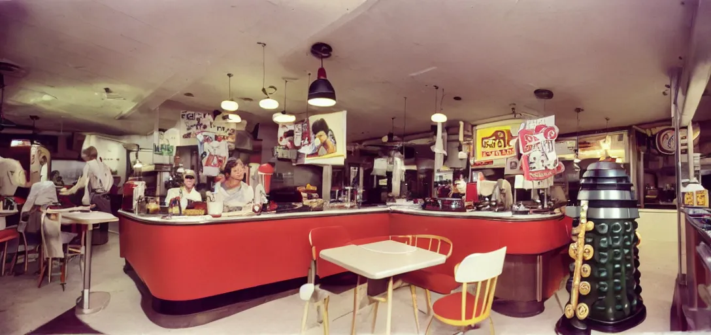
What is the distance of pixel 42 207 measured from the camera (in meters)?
3.33

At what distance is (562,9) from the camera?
3.14 meters

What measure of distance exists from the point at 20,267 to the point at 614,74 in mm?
8537

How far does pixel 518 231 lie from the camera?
3527mm

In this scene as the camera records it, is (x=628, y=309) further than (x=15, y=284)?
No

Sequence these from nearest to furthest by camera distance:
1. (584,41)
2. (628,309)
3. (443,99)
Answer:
(628,309)
(584,41)
(443,99)

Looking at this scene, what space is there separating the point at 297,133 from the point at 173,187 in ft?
6.43

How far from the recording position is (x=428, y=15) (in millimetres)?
3295

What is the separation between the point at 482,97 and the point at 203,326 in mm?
5582

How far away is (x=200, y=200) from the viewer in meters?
4.05

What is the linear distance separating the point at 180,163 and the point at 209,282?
1955mm

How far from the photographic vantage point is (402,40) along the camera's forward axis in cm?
387

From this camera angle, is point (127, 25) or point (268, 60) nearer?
point (127, 25)

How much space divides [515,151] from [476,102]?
52.3 inches

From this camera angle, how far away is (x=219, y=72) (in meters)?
4.88

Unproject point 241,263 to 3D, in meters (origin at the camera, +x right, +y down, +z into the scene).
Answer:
(-1.24, 1.04, 3.53)

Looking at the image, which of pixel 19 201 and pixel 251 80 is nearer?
pixel 19 201

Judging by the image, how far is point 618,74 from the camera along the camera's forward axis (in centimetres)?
477

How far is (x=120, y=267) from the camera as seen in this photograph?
15.7 feet

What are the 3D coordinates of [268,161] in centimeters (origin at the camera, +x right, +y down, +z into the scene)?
(-149, -10, 555)

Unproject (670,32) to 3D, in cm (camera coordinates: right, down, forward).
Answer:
(342, -146, 351)

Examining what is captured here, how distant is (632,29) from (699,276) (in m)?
2.52

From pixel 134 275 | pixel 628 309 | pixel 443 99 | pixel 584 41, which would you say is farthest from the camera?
pixel 443 99
